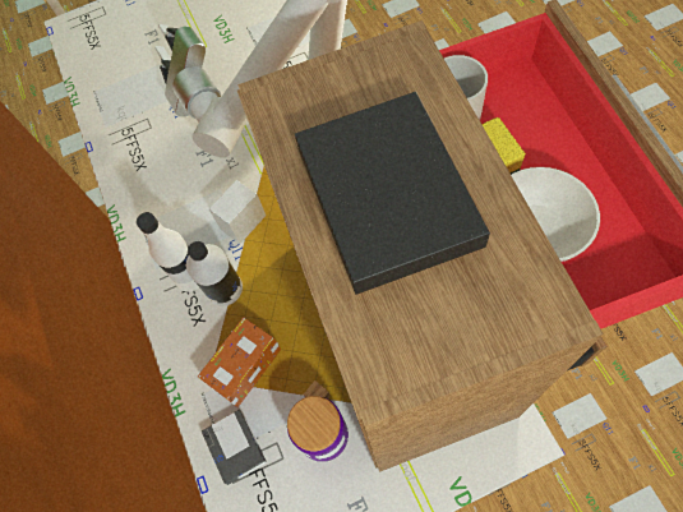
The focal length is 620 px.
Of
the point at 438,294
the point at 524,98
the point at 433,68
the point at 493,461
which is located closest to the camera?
the point at 438,294

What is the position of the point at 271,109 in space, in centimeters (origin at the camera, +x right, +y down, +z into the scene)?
(-8.4, -17.5, 73.8)

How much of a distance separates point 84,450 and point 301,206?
0.804 meters

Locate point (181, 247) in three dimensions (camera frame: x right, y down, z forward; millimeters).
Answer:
(-267, -15, 1040)

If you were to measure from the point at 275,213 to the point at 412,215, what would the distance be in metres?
0.619

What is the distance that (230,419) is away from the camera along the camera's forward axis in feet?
3.374

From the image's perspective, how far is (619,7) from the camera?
243.2cm

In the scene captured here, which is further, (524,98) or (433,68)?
(524,98)

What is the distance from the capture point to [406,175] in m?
0.645

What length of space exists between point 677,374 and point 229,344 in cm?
144.5

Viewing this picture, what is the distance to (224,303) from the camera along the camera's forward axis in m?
1.129

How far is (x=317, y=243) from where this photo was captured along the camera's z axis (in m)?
0.661

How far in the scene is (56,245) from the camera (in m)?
1.555

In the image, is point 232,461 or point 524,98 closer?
point 524,98

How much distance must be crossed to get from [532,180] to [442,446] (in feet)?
1.508

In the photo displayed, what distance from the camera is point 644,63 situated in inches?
91.13

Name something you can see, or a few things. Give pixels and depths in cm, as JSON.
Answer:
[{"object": "bottle", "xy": [213, 273], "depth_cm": 102.6}, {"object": "box", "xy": [234, 447], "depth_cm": 101.0}, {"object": "jar", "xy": [317, 428], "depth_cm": 91.1}]

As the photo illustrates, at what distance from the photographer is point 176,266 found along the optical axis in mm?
1057
